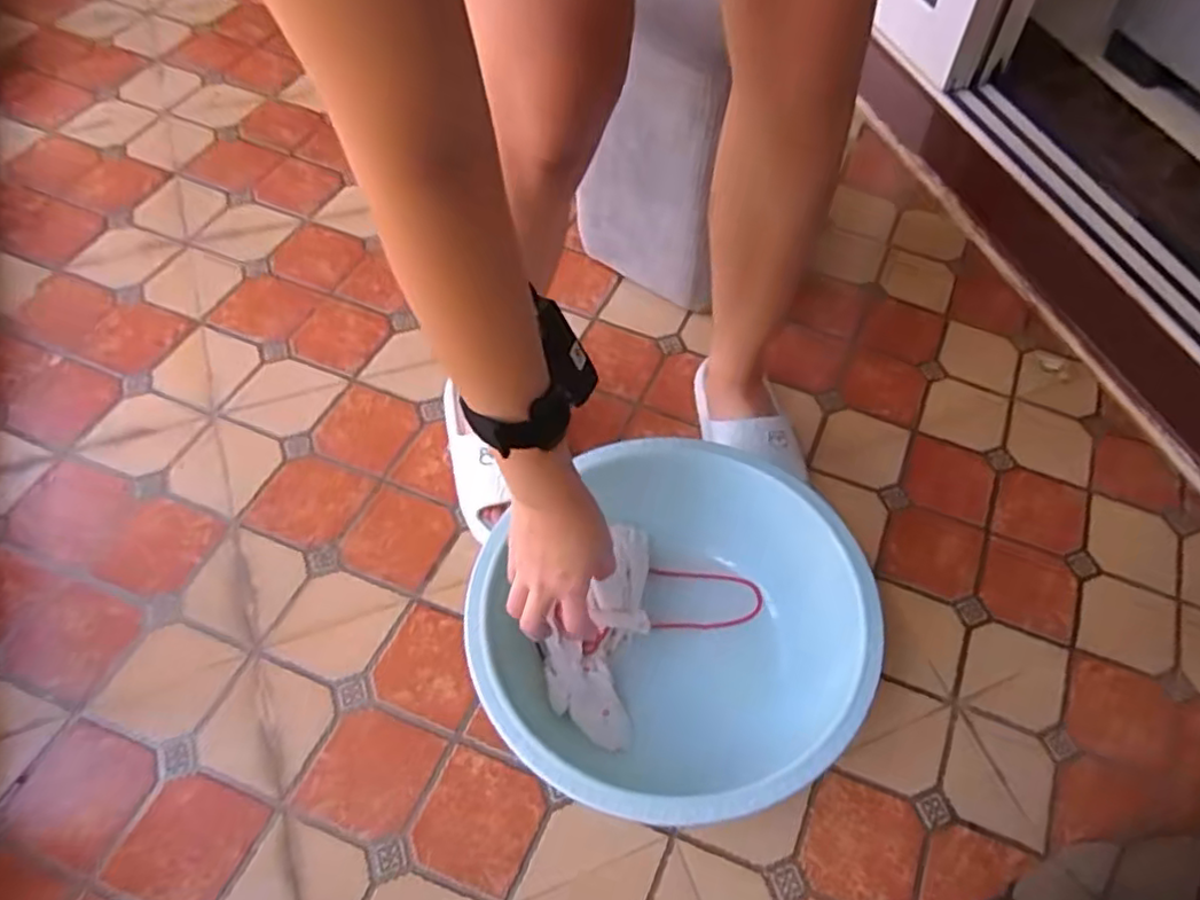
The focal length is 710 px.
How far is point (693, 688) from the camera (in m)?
0.565
